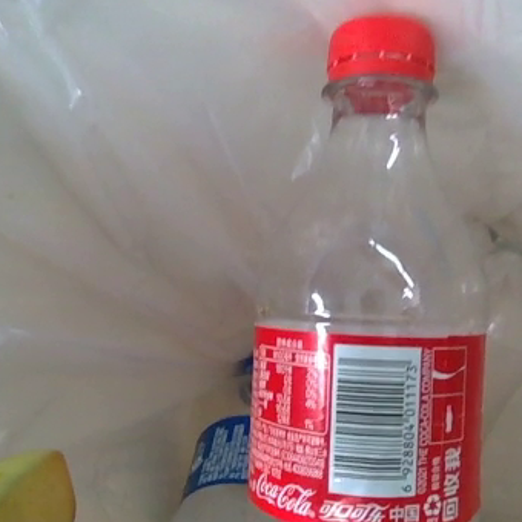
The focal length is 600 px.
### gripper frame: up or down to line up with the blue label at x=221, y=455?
You'd move down.

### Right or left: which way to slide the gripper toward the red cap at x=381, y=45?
For the red cap at x=381, y=45, it's right.

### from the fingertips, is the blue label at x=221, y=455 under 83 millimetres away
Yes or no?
No

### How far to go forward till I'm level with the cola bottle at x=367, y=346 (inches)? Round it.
Estimated 2 inches.

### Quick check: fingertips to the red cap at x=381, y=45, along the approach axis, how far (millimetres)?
99 millimetres more.

